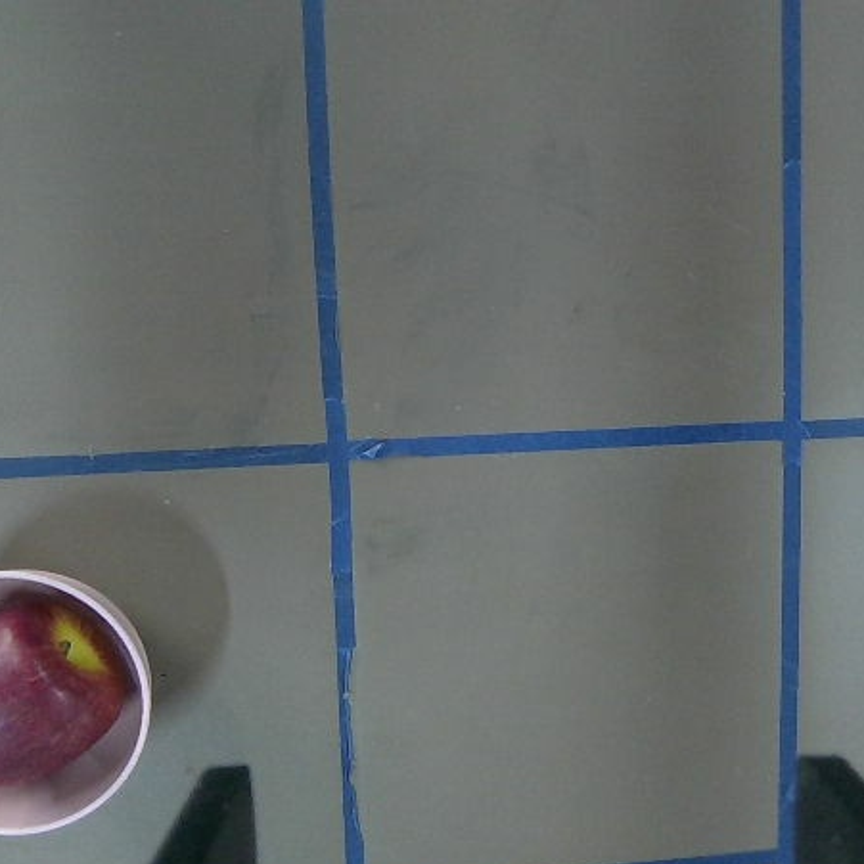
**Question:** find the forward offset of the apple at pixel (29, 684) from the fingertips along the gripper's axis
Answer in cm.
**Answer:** 20.2 centimeters

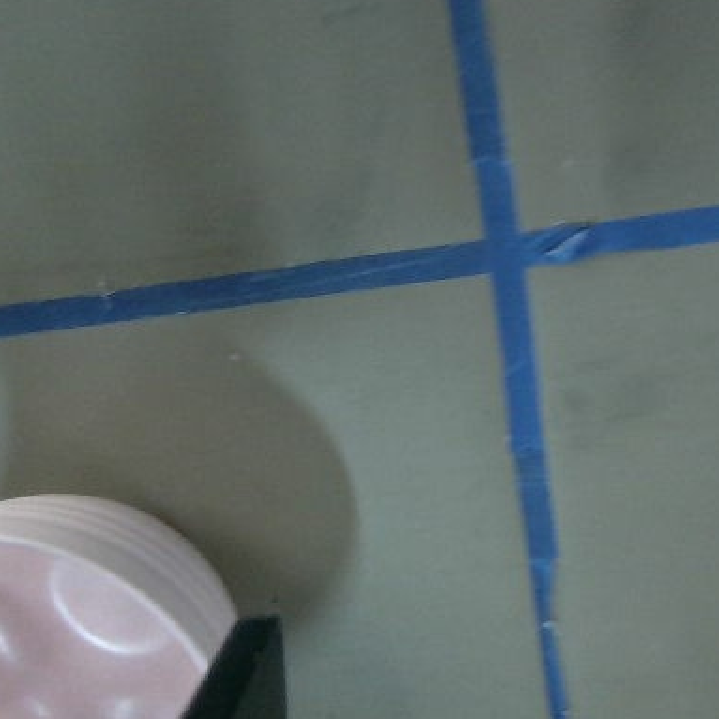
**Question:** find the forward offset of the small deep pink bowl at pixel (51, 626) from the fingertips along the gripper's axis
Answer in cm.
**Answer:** 13.0 centimeters

